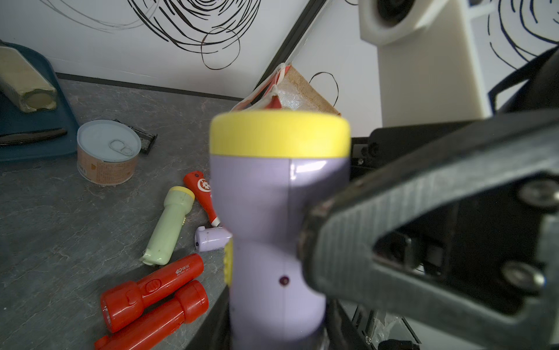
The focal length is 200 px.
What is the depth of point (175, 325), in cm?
25.3
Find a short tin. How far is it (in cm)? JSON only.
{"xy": [109, 151], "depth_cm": 28.7}
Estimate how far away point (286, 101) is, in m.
0.51
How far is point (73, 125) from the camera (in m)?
0.33
